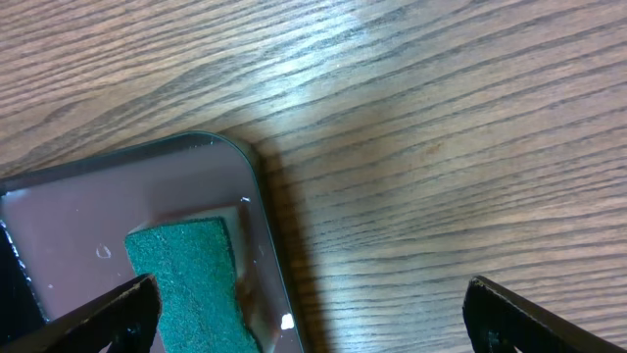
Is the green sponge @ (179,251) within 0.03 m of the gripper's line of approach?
No.

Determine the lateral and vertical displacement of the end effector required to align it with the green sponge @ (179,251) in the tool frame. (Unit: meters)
Left by 0.066 m, then down by 0.030 m.

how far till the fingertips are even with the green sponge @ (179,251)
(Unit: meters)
Around 0.057 m.

